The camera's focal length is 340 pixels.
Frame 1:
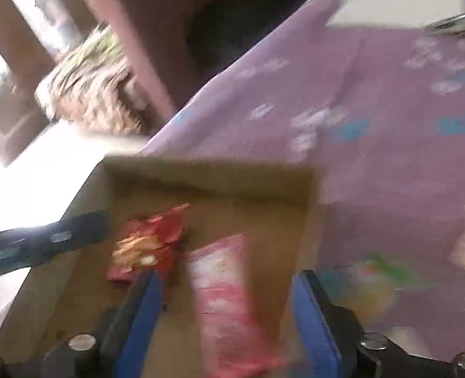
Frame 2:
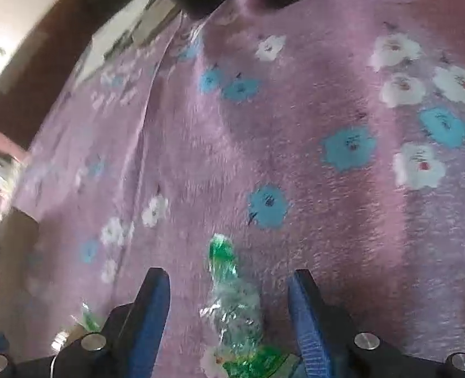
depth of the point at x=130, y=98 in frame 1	149 centimetres
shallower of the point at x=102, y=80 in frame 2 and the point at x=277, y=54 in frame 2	the point at x=277, y=54 in frame 2
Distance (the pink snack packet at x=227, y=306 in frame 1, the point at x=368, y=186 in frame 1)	13 centimetres
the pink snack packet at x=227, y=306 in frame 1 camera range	19 centimetres
